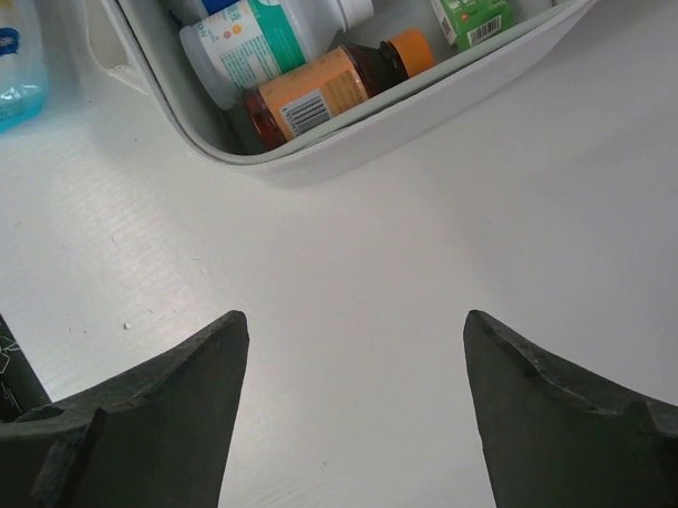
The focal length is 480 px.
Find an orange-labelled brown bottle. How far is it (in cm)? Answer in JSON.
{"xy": [322, 89], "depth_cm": 23.9}
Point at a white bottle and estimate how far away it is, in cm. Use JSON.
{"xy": [264, 35], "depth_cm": 24.0}
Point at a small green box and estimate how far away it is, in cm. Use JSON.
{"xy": [485, 21], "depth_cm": 25.8}
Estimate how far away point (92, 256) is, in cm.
30.1
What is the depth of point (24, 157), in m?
0.299
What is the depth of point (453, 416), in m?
0.296
